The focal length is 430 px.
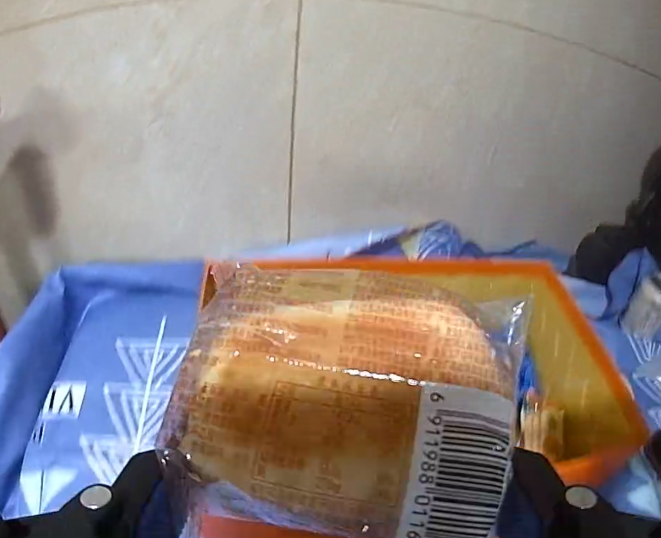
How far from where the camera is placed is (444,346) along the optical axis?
88 millimetres

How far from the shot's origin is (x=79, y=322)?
43.5cm

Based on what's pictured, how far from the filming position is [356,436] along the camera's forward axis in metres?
0.077

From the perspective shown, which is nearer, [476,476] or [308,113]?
[476,476]

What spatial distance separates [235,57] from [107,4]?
0.140 m

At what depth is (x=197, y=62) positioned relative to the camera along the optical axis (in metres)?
0.368

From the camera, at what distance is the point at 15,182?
0.397 metres

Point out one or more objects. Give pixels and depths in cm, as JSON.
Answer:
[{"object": "wrapped bread bun", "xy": [337, 402], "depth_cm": 8.0}, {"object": "table", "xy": [112, 332], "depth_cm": 43.5}, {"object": "orange box", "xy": [591, 374], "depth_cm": 33.0}, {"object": "blue-clothed bench", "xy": [91, 360], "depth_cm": 40.3}]

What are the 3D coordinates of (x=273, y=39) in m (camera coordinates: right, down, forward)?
(-0.054, -0.218, 0.368)

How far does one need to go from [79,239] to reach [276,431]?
48.9 centimetres

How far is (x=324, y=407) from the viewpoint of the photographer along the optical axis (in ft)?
0.263

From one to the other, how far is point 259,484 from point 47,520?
4.5 centimetres

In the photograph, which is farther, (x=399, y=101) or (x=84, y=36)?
(x=399, y=101)

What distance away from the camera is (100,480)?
305 mm

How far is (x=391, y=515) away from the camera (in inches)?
2.77

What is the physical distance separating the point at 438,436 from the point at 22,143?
0.496 meters

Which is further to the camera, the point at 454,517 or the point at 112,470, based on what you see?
the point at 112,470

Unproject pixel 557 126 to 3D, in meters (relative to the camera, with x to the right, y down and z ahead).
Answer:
(0.277, -0.181, 0.461)
